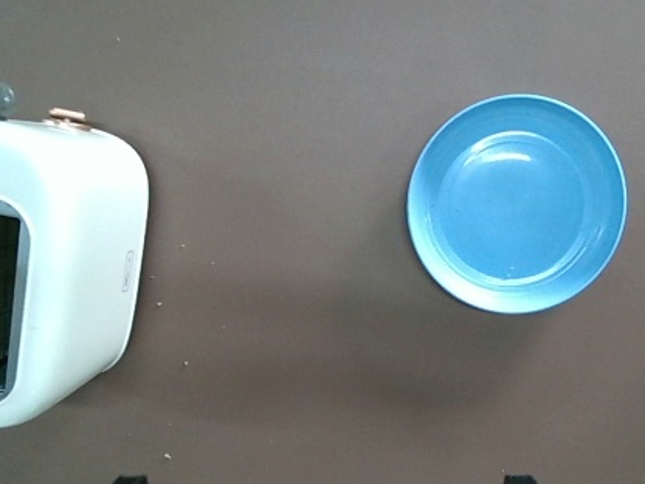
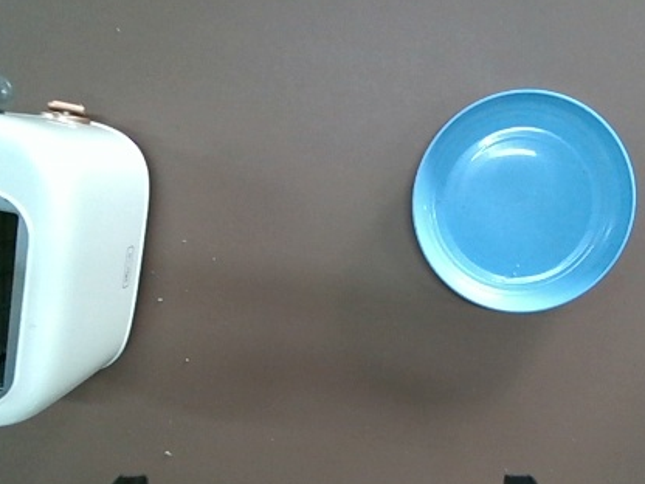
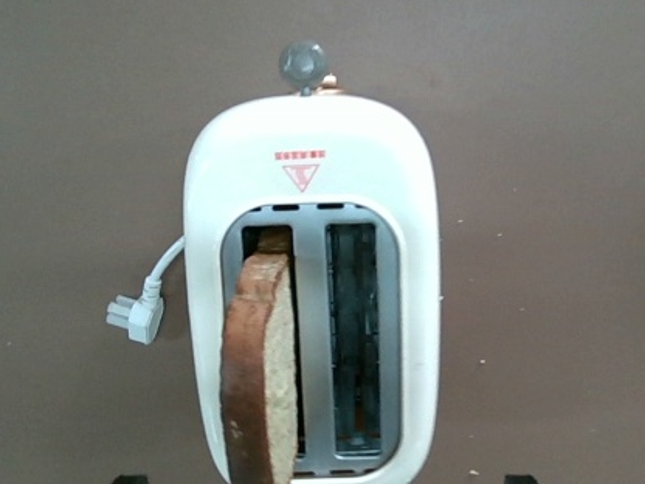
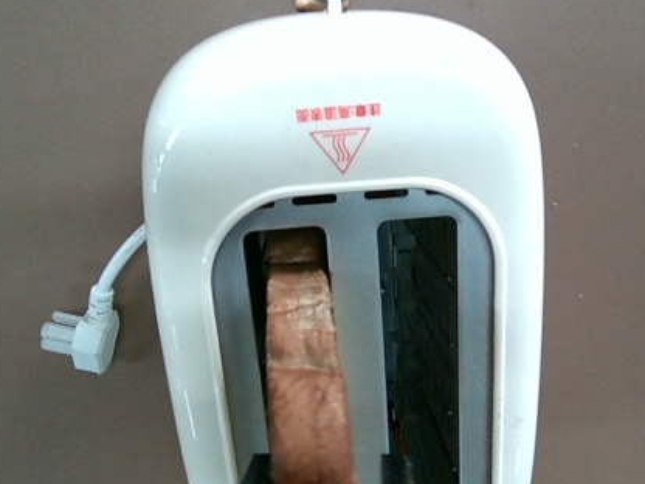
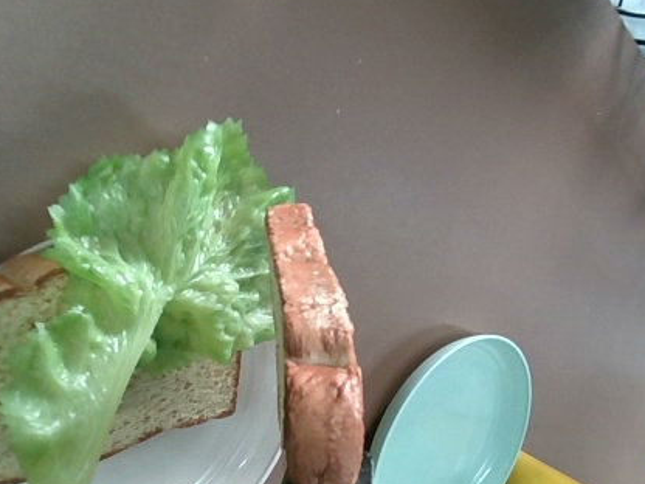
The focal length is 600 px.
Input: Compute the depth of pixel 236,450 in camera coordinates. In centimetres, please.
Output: Roughly 35.8 centimetres.
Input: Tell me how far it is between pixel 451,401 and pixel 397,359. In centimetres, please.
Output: About 8.2 centimetres apart.
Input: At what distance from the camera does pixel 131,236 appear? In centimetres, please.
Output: Estimated at 25.5 centimetres.
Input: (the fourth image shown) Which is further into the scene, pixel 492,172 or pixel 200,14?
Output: Looks like pixel 200,14.
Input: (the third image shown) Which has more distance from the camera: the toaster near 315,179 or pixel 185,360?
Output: The farther one is pixel 185,360.
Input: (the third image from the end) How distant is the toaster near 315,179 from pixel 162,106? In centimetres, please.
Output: Around 20.7 centimetres, point to point.
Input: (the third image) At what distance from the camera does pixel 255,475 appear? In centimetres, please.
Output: The depth is 24.6 centimetres.
